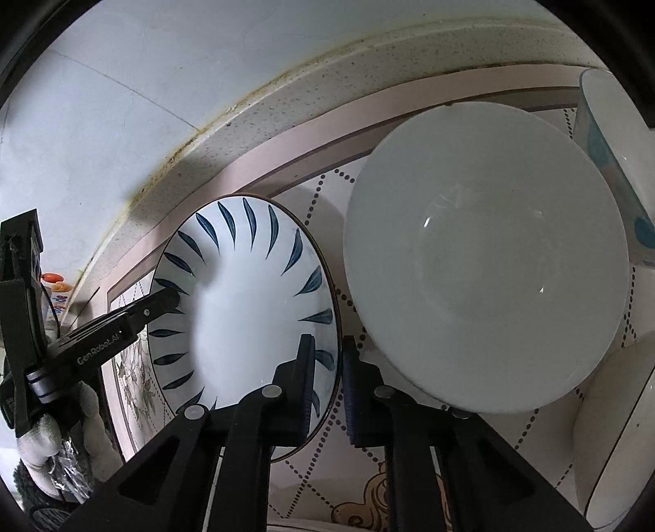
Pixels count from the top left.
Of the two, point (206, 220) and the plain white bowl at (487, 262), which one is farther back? Point (206, 220).
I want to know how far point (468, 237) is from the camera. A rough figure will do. 12 cm.
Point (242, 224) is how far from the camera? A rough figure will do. 15 cm.
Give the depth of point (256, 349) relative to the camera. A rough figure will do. 16 cm.
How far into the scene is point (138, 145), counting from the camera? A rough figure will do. 15 cm.
